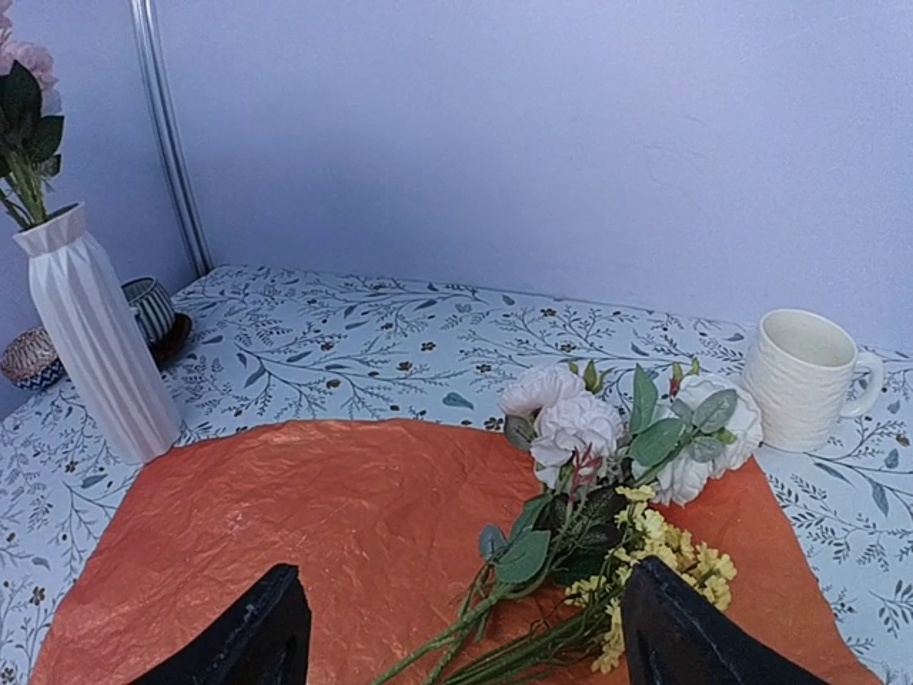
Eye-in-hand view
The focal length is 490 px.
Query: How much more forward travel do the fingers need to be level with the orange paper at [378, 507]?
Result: 0.176 metres
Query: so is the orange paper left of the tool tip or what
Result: Yes
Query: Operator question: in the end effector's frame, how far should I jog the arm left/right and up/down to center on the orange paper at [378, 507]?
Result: Left: 0.055 metres, then down: 0.151 metres
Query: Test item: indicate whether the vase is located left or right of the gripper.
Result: Left
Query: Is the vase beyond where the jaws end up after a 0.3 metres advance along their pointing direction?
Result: No
